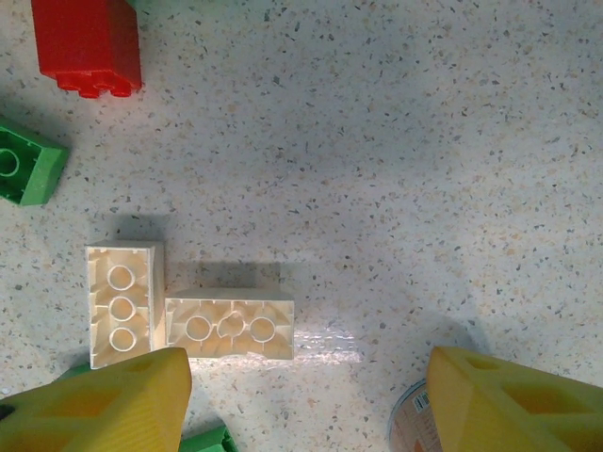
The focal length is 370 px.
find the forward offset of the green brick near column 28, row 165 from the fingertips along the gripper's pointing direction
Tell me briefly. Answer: The green brick near column 28, row 165: 0.103 m.
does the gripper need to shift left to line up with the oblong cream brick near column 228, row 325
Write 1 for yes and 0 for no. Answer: 1
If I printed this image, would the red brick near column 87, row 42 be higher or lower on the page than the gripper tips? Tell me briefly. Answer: In the image, the red brick near column 87, row 42 appears higher than the gripper tips.
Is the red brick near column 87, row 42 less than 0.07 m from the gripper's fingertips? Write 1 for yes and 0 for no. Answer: 0
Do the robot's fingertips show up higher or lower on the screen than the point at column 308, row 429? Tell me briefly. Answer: In the 2D image, the robot's fingertips appear higher than the point at column 308, row 429.
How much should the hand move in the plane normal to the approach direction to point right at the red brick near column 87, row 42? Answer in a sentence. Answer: Aligning the claw with the red brick near column 87, row 42 in the tool frame takes 0.095 m to the left and 0.075 m up.
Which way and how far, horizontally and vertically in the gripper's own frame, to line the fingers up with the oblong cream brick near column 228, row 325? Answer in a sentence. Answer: The gripper should go 0.039 m to the left and 0.052 m down.
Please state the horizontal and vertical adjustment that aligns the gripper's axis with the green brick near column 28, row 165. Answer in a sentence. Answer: To line the gripper up with the green brick near column 28, row 165 in its own frame, it should move 0.134 m to the left and 0.022 m up.
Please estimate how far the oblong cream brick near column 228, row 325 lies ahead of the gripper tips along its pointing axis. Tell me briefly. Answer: Estimated 0.075 m.
